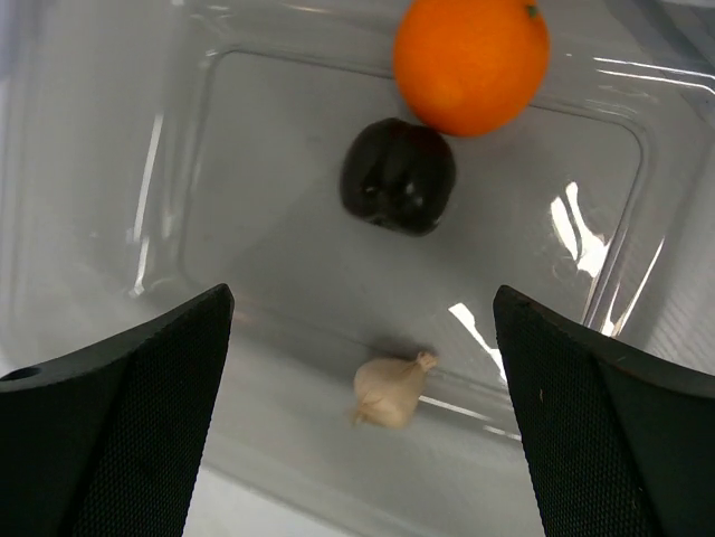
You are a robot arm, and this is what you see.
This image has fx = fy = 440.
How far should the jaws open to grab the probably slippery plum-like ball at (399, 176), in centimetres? 6.1 centimetres
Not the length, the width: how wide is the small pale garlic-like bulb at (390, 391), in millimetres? 42 millimetres
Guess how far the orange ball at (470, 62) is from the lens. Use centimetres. 19.6 centimetres
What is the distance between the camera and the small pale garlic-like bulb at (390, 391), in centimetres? 25.7 centimetres
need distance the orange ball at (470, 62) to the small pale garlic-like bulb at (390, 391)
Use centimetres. 17.9 centimetres
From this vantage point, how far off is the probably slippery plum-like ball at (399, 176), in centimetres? 22.6 centimetres
